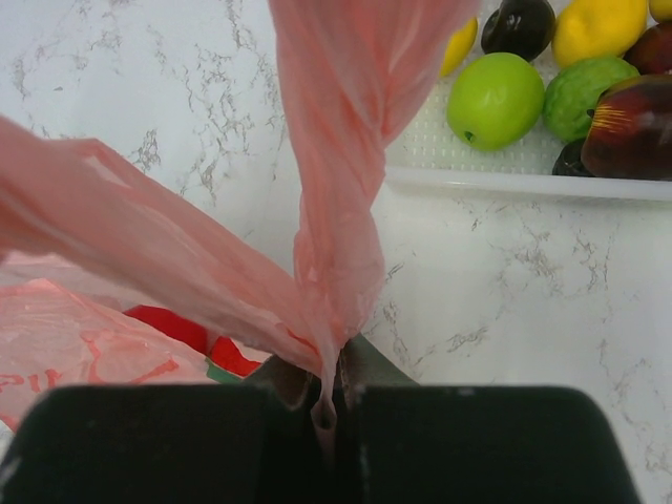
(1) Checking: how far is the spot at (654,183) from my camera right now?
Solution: approximately 10.6in
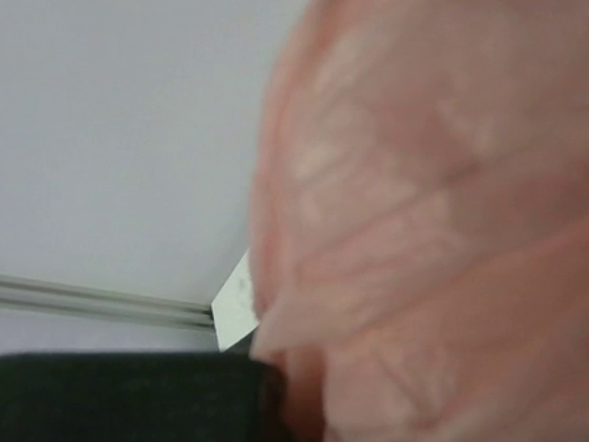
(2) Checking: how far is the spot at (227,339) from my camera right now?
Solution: approximately 29.3in
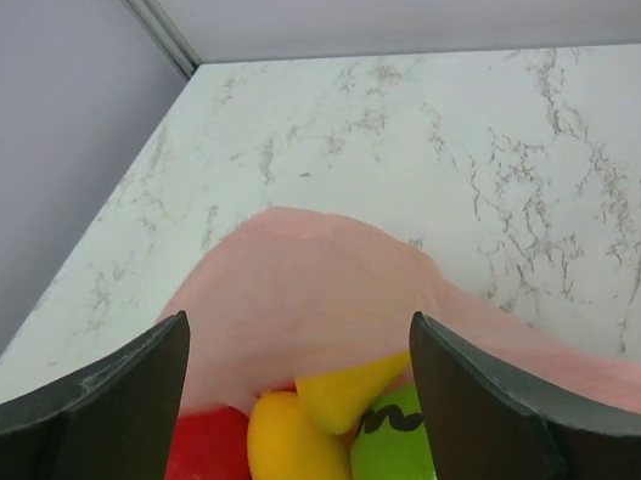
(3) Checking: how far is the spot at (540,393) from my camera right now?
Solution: approximately 3.4in
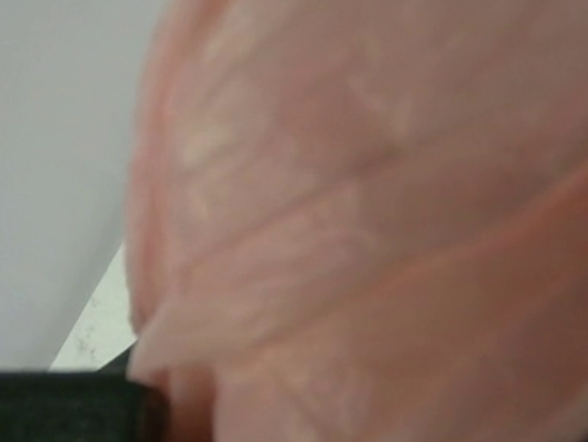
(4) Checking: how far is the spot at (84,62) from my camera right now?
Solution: approximately 22.9in
